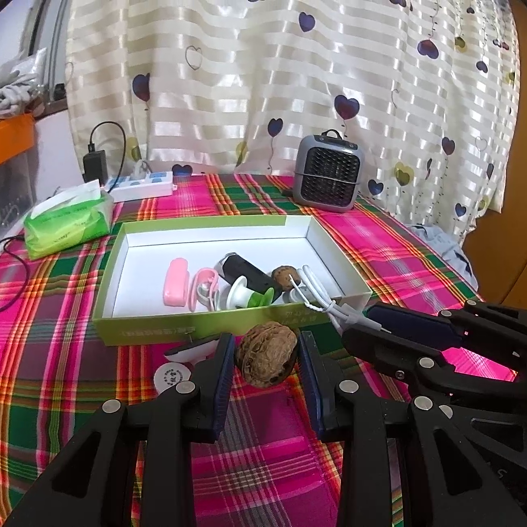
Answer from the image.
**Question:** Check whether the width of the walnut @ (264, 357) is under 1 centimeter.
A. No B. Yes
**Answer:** A

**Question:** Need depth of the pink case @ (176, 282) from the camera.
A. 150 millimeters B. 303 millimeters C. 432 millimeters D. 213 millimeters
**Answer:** D

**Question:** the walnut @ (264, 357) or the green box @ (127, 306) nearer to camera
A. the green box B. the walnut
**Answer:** B

